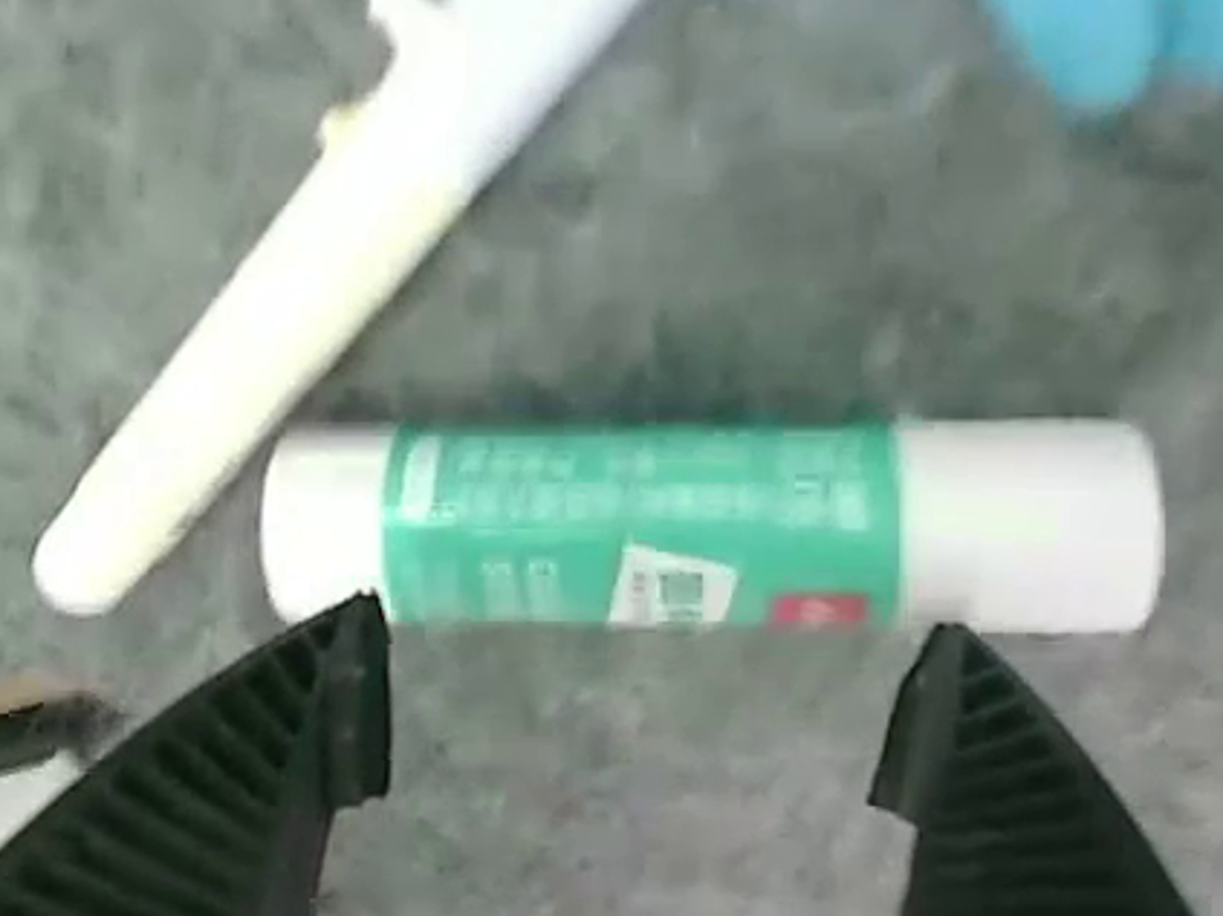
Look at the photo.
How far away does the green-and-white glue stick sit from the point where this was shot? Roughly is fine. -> Depth: 14 cm.
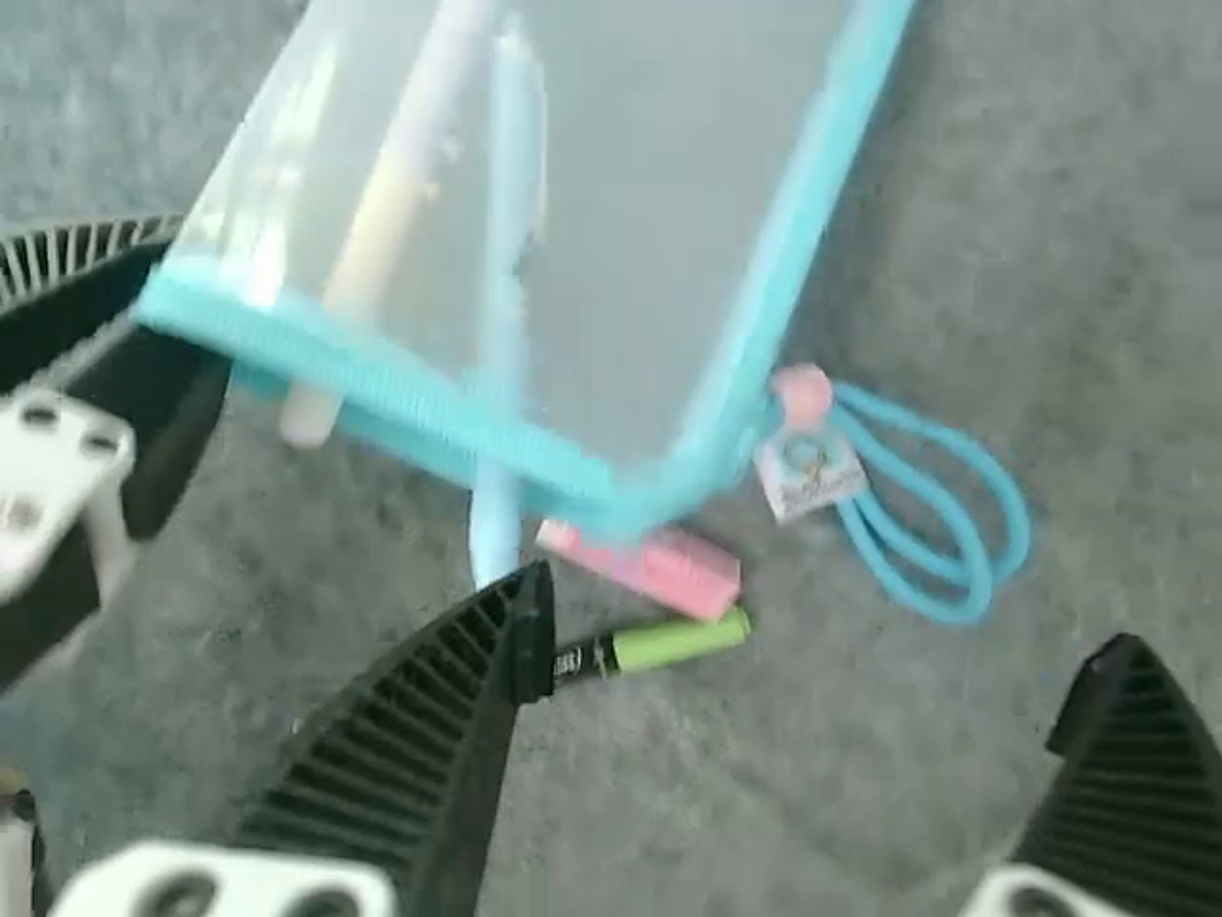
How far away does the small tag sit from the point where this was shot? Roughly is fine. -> Depth: 25 cm.
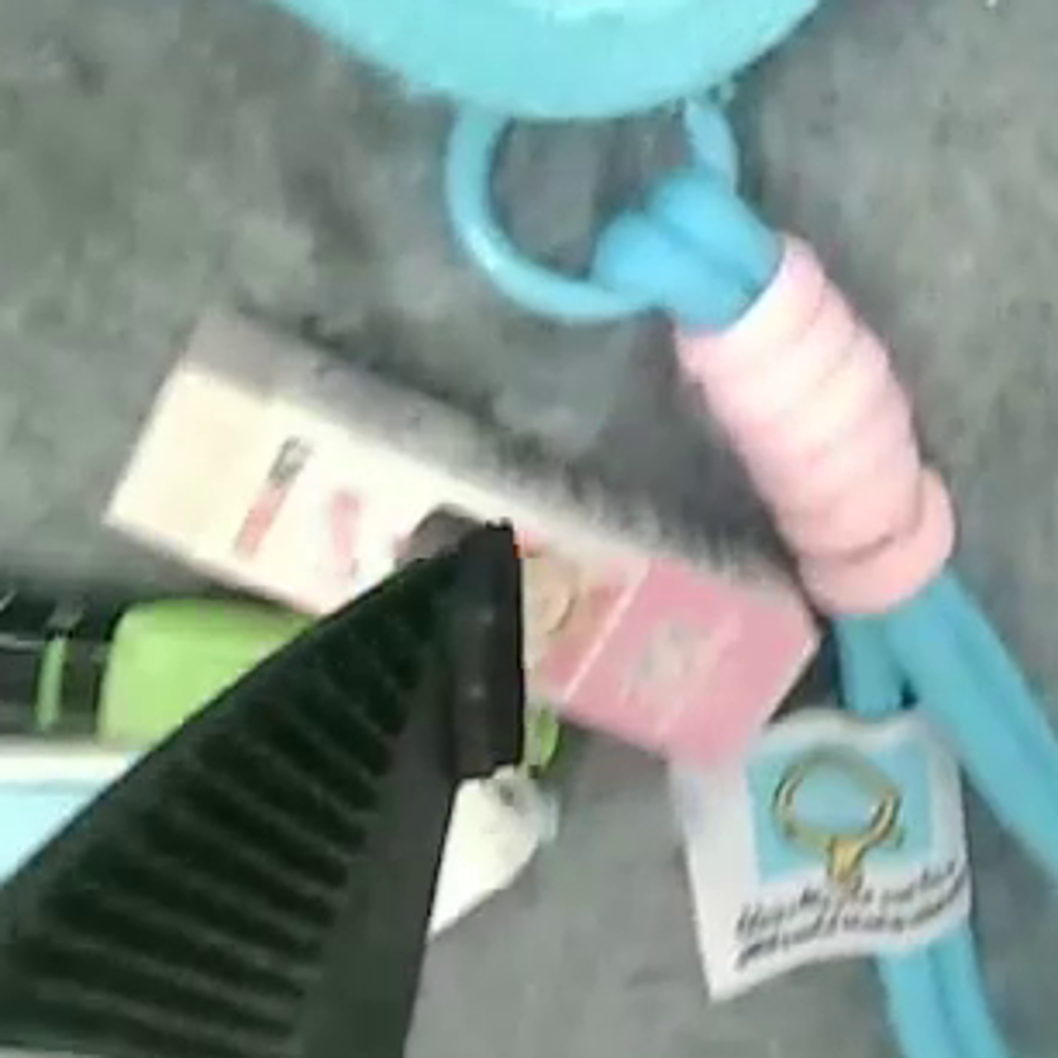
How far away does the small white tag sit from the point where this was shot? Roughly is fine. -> Depth: 17 cm.
